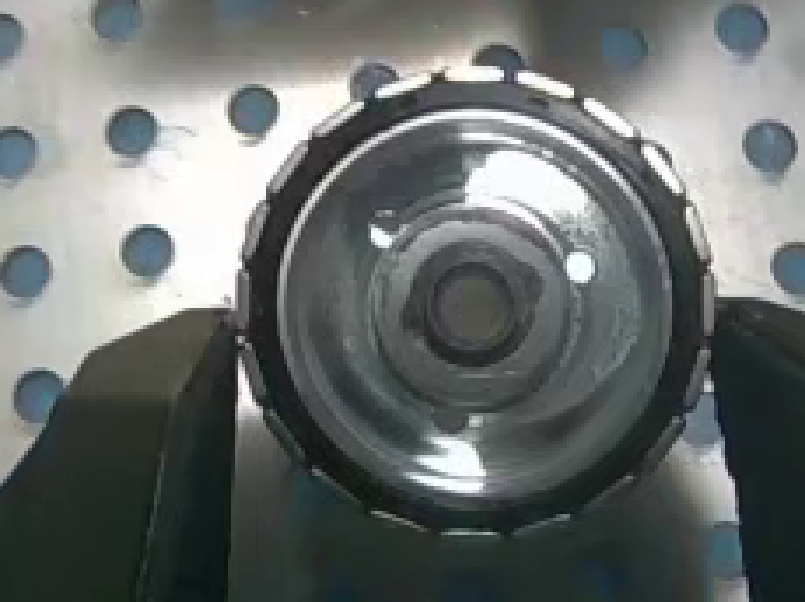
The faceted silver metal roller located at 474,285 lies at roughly 11 centimetres from the camera.
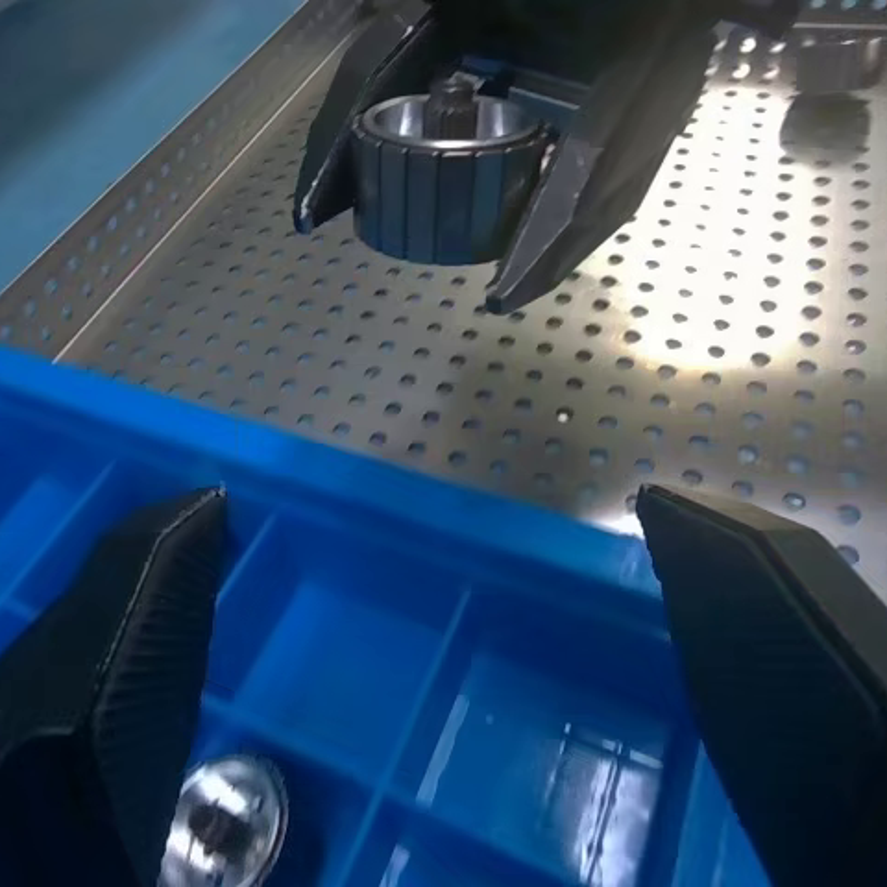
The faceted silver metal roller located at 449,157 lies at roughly 13 centimetres from the camera.
